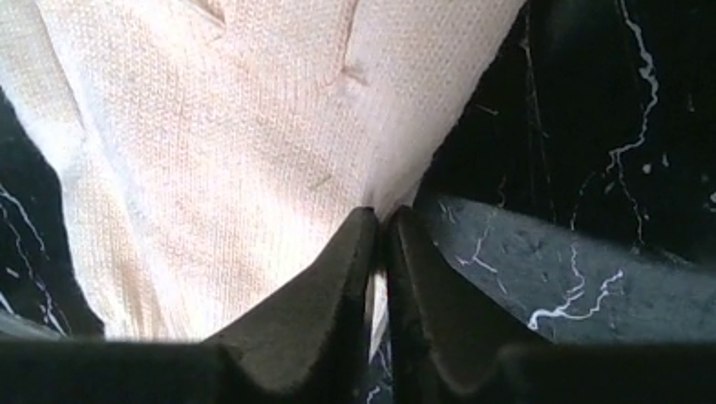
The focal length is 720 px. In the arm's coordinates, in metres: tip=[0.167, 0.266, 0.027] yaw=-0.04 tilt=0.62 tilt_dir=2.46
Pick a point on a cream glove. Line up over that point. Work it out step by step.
Cream glove: pixel (238, 44)
Spot straight below the gripper: (419, 188)
Error right in the image ≈ -0.030 m
Error up in the image ≈ 0.035 m
Image right, in the arm's axes = (cos(yaw), sin(yaw)) = (cos(-0.04), sin(-0.04)) = (0.999, -0.040)
Image up, in the arm's axes = (-sin(yaw), cos(yaw)) = (0.040, 0.999)
Move = error right × image right + error up × image up = -0.030 × (0.999, -0.040) + 0.035 × (0.040, 0.999) = (-0.029, 0.036) m
New position = tip + move = (0.167, 0.266) + (-0.029, 0.036) = (0.138, 0.302) m
Length of the move = √((-0.029)² + 0.036²) = 0.046 m
Already lined up (within 0.02 m)? 0.046 ≥ 0.02, so no
